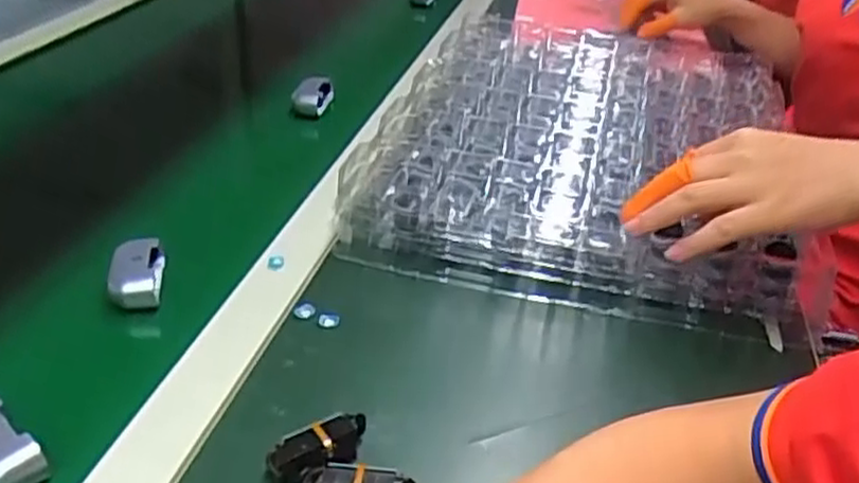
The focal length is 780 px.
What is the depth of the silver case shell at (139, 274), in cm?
51.4
